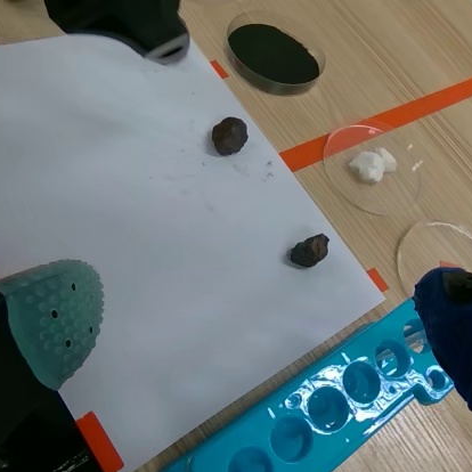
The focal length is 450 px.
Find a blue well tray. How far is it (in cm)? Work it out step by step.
Position in the image: (318, 422)
Endpoints: (279, 389), (334, 467)
Apparent span = √((334 − 279)² + (467 − 389)²) = 95 px
Real span ≈ 5.1 cm
Depth = focal length × real span ÷ apparent span = 450 × 5.1 ÷ 95 = 24.2 cm
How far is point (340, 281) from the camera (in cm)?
32.4
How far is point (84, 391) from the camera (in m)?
0.241
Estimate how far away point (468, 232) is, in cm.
38.7
